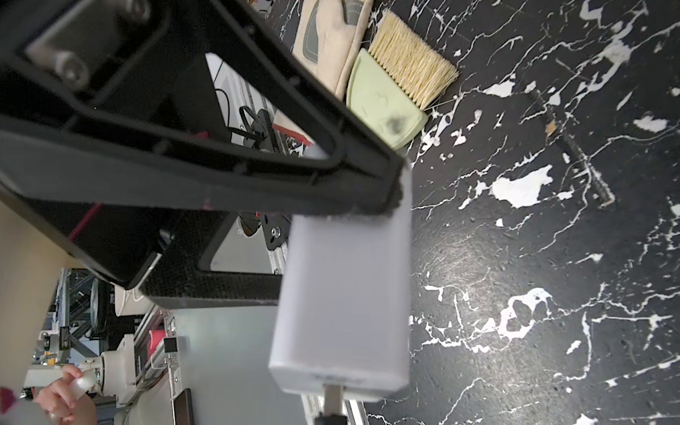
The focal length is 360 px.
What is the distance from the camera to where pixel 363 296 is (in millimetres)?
64

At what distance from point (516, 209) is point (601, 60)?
9.6cm

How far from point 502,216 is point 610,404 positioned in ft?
0.421

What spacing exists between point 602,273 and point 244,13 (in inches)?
9.29

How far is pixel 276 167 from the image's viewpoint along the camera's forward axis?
68 millimetres

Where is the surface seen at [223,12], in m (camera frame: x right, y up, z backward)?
(-0.024, 0.038, -0.080)

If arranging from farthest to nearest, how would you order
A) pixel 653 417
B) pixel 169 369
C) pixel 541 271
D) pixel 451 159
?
pixel 169 369
pixel 451 159
pixel 541 271
pixel 653 417

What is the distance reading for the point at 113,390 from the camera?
922 millimetres

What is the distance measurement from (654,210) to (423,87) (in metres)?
0.191

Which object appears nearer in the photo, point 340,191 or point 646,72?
point 340,191

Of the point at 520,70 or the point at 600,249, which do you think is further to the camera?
the point at 520,70

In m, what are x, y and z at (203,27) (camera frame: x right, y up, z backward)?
(-0.030, 0.036, -0.084)

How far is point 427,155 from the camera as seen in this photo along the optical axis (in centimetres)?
33.0

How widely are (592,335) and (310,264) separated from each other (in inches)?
8.88

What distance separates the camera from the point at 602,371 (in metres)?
0.207

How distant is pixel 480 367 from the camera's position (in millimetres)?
262

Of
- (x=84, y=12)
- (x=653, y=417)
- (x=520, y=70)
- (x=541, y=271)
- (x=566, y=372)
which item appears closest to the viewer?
(x=84, y=12)

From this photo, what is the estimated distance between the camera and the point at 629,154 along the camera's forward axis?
219 millimetres

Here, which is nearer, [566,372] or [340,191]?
[340,191]

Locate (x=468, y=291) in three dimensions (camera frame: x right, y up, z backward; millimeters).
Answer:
(100, -59, -279)

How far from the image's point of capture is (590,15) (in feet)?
0.816

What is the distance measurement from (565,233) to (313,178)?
0.226m

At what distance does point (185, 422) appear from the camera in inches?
25.80
